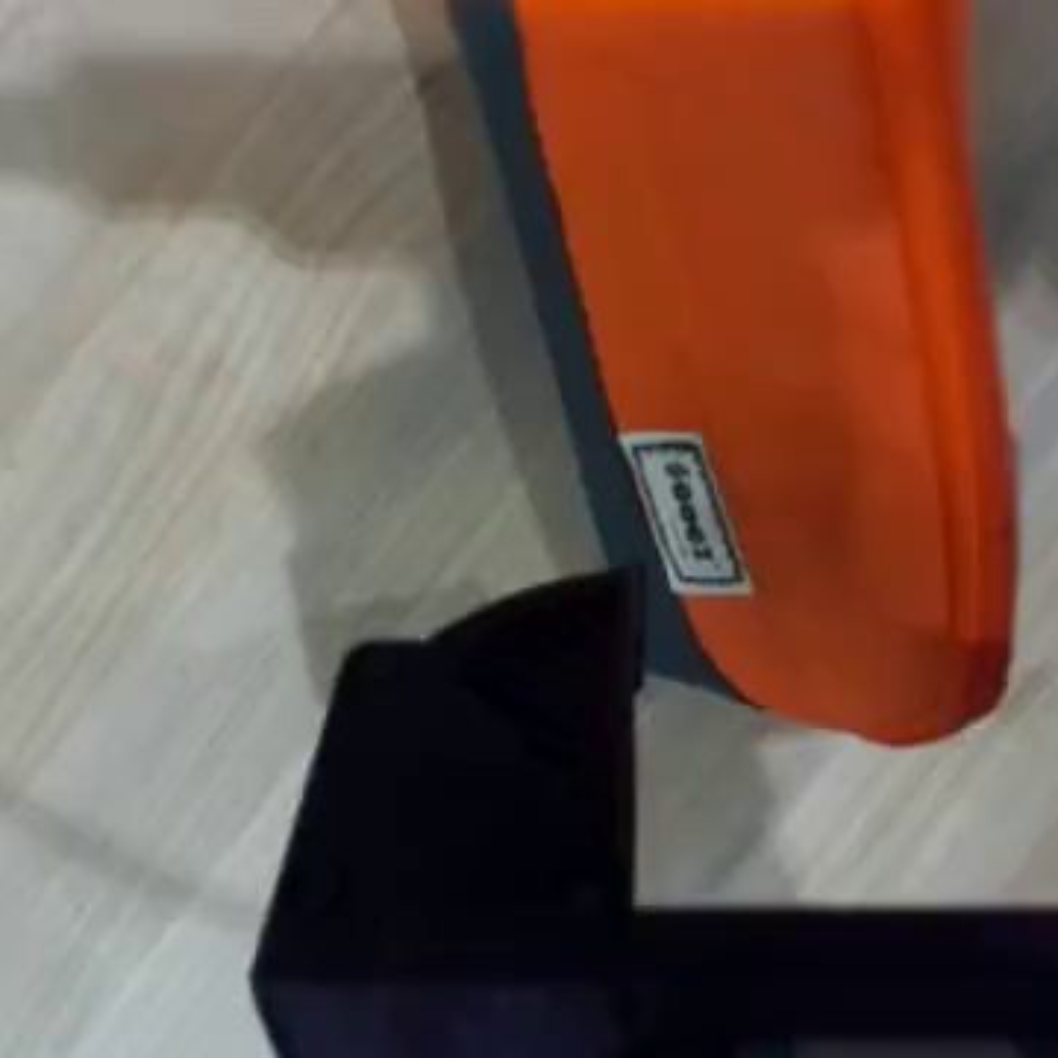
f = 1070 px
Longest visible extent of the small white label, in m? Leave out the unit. 0.038
